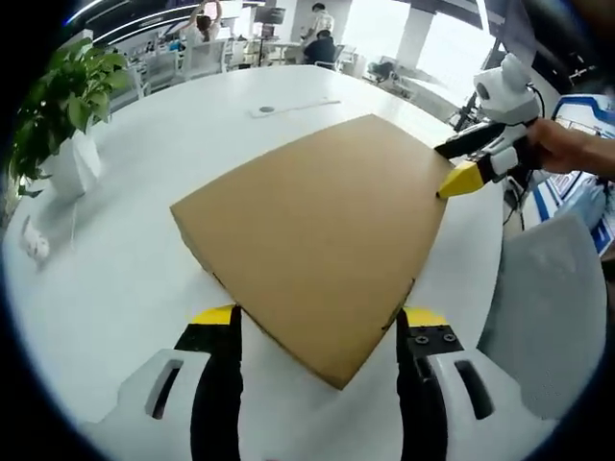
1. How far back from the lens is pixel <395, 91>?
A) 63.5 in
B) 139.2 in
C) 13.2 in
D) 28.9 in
B)
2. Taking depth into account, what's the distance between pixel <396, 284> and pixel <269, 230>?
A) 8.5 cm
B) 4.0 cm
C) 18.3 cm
A)
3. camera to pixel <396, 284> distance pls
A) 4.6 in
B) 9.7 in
A)
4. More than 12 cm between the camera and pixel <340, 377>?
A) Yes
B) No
B)
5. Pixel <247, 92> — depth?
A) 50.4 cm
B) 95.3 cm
A)
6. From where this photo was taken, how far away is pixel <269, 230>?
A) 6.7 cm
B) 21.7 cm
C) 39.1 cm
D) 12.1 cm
D)
